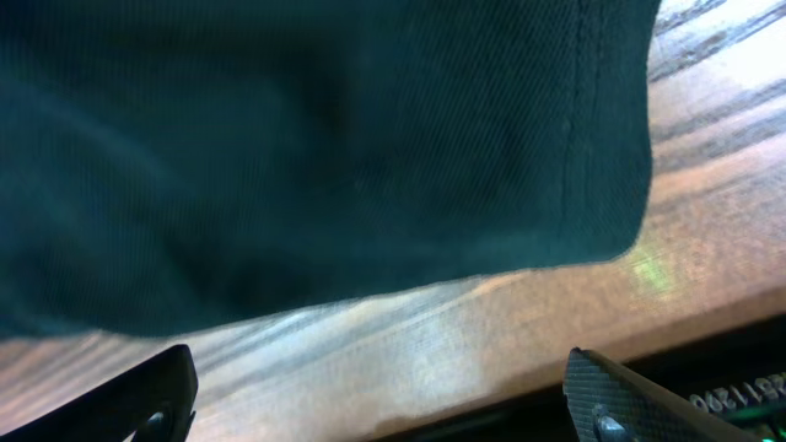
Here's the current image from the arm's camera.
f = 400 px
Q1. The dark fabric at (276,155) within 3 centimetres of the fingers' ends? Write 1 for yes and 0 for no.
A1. 0

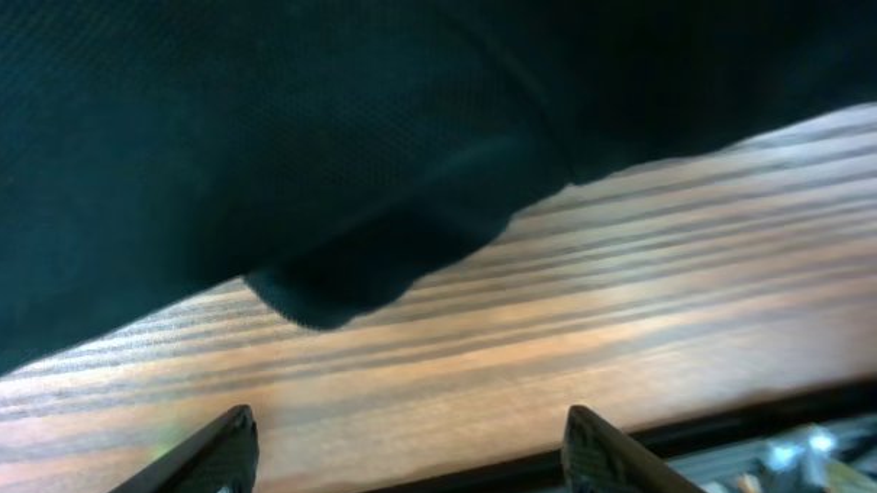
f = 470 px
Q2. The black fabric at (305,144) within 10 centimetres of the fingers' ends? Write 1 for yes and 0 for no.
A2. 1

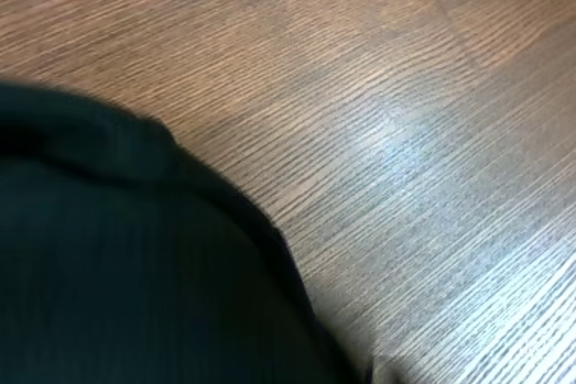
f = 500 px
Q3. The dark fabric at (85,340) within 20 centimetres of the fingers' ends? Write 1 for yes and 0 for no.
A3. 1

